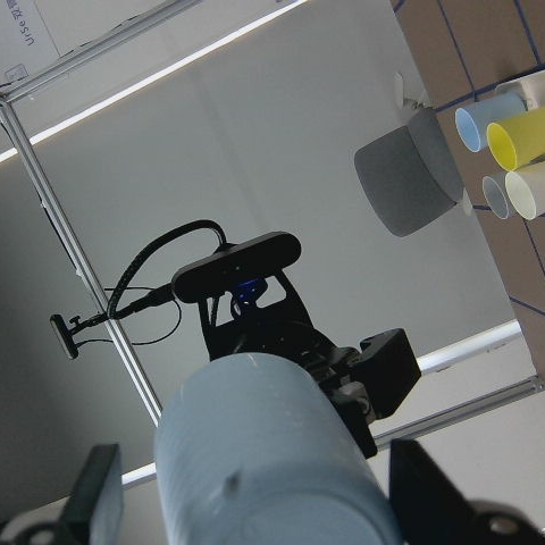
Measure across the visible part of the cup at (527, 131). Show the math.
Real size ~ 6.4 cm
Endpoints: (521, 114), (536, 157)
Size in the image = sqrt((536 - 521)**2 + (157 - 114)**2) = 46 px
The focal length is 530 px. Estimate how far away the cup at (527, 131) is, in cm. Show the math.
Depth = focal length * real size / size in the image = 530 * 6.4 / 46 = 73.7 cm
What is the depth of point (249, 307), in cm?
35.9
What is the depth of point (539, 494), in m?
2.366
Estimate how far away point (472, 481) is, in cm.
240.1
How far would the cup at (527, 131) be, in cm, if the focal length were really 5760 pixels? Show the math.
Depth = focal length * real size / size in the image = 5760 * 6.4 / 46 = 801.4 cm
